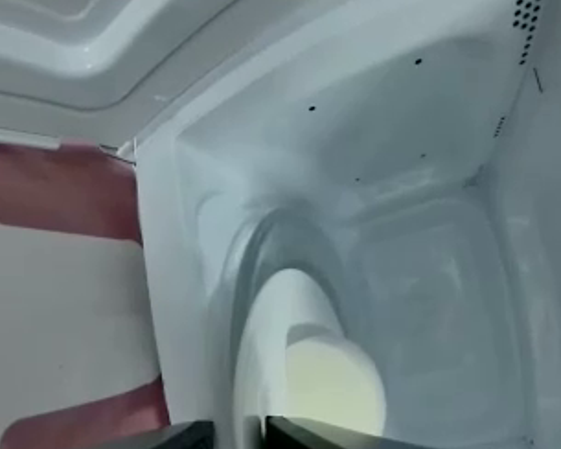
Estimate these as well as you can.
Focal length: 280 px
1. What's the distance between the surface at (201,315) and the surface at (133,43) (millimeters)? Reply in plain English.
That's roughly 102 millimetres.
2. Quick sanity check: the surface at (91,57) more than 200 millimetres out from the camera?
Nope
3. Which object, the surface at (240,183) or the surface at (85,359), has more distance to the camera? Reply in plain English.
The surface at (240,183) is farther.
